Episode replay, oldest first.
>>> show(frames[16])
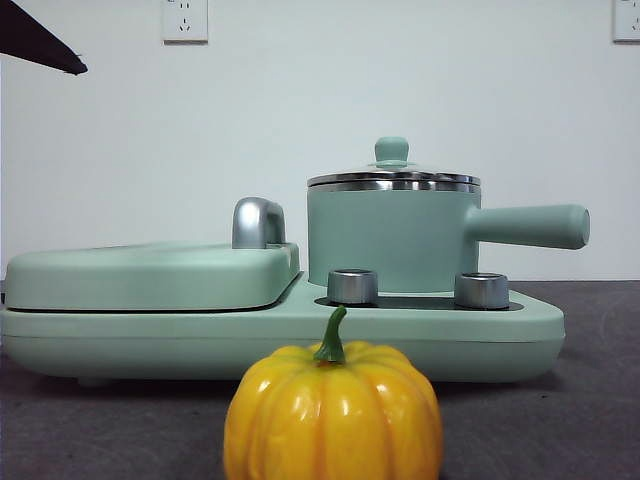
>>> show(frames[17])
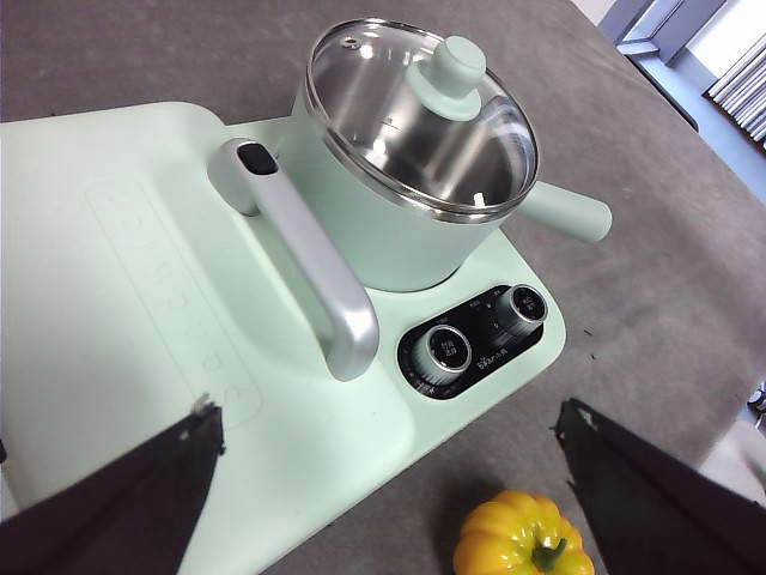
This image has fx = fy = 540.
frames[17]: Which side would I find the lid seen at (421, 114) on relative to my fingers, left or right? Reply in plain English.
Measured against the claw, the lid seen at (421, 114) lies right.
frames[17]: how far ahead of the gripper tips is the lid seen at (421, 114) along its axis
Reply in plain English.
Along the tool axis, the lid seen at (421, 114) sits beyond the tool tip by 226 mm.
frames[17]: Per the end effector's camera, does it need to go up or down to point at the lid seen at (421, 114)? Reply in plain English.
From the wrist cam's viewpoint, getting the tool on the lid seen at (421, 114) means going up.
